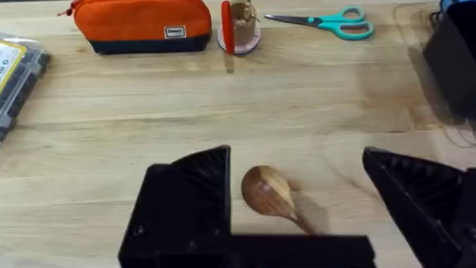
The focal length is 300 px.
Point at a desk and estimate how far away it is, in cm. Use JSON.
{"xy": [217, 101], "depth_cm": 53.0}
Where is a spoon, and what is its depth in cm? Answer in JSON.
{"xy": [272, 196], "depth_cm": 46.3}
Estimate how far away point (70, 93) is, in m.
0.532
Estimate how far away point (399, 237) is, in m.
0.450
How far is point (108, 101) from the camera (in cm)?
52.7
